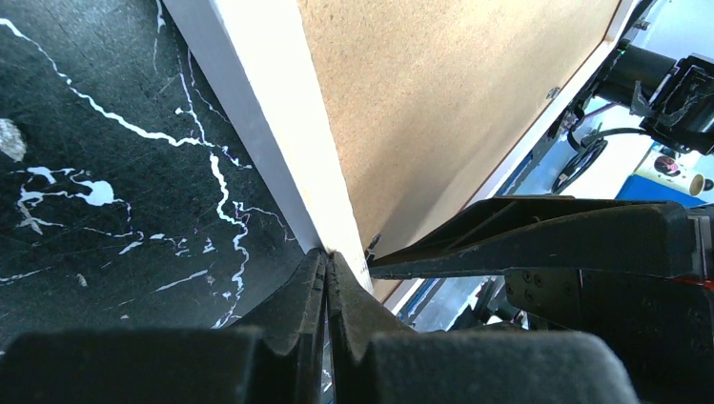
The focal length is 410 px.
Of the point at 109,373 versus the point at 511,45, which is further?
the point at 511,45

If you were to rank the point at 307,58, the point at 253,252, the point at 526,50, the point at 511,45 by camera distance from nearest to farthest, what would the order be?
the point at 307,58 → the point at 253,252 → the point at 511,45 → the point at 526,50

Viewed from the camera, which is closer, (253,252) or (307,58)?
(307,58)

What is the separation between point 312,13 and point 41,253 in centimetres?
7.8

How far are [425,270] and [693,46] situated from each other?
2.572 ft

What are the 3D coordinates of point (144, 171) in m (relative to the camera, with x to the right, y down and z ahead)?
(-0.048, -0.007, 0.091)

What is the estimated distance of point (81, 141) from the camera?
7.6 centimetres

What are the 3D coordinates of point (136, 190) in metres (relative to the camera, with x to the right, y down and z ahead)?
(-0.051, -0.003, 0.091)

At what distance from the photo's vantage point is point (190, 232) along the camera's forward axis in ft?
0.368

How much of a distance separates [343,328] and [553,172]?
0.757m

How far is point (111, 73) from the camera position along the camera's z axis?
7.3 centimetres

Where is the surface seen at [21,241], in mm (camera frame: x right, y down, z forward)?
(-66, 8, 76)

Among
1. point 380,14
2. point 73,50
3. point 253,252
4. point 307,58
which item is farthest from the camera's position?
point 253,252

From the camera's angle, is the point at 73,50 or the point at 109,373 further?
the point at 73,50

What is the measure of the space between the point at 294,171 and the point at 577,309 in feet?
0.483

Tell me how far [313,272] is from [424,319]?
44.2 centimetres

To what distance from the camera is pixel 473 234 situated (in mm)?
195

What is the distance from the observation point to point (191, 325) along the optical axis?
0.136 m

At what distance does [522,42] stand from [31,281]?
0.224 metres

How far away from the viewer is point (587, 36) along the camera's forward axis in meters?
0.319

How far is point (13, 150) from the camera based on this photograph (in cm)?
6.7

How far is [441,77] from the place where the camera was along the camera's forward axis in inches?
6.37

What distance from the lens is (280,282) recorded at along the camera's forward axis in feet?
0.560
